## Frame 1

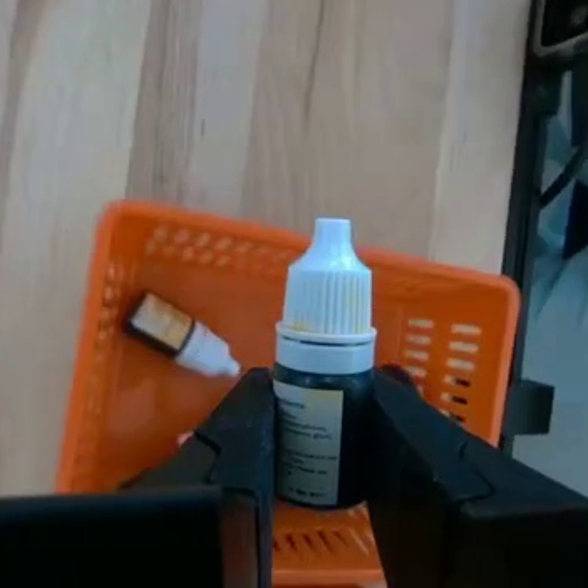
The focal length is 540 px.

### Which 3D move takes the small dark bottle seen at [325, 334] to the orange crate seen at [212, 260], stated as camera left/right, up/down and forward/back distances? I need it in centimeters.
3.0cm to the left, 1.9cm up, 11.8cm forward

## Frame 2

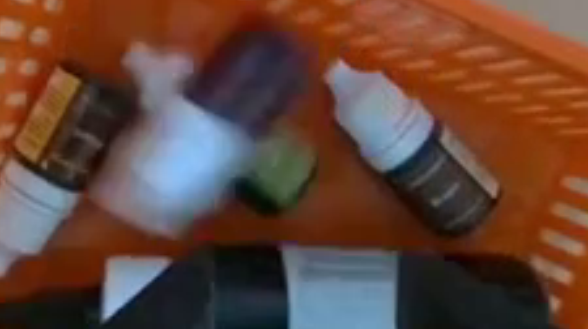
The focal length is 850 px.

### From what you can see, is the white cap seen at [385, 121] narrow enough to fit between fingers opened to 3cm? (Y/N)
Y

